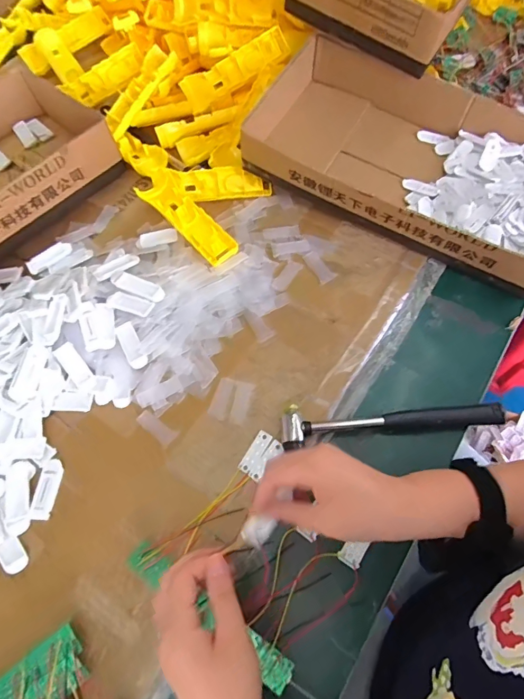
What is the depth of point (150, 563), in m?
0.389
